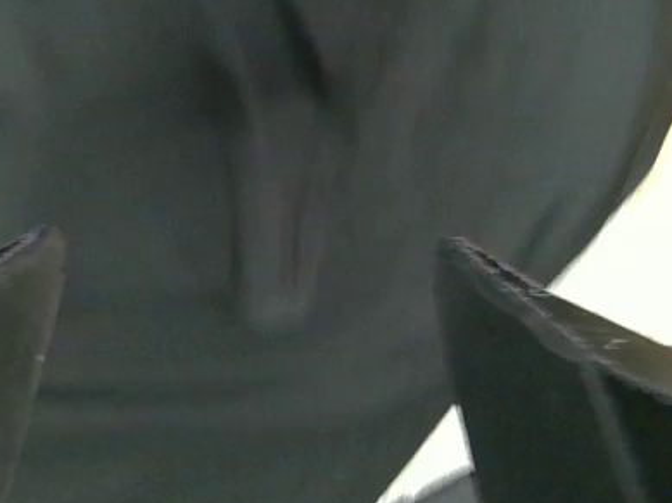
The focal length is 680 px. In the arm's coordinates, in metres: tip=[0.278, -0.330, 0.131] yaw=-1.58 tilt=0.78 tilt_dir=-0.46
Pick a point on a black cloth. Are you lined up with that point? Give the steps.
Black cloth: pixel (263, 21)
Where the gripper would land if lowered straight down: (141, 162)
Gap right in the image ~ 0.047 m
Gap up in the image ~ 0.051 m
Image right, in the arm's axes = (cos(yaw), sin(yaw)) = (cos(-1.58), sin(-1.58)) = (-0.009, -1.000)
Image up, in the arm's axes = (-sin(yaw), cos(yaw)) = (1.000, -0.009)
Move = gap right * image right + gap up * image up = 0.047 * (-0.009, -1.000) + 0.051 * (1.000, -0.009) = (0.051, -0.047) m
Target = tip + move = (0.278, -0.330) + (0.051, -0.047) = (0.329, -0.377) m
Distance to move = sqrt(0.051**2 + (-0.047)**2) = 0.069 m
Lined up (within 0.02 m)? 0.069 >= 0.02, so no
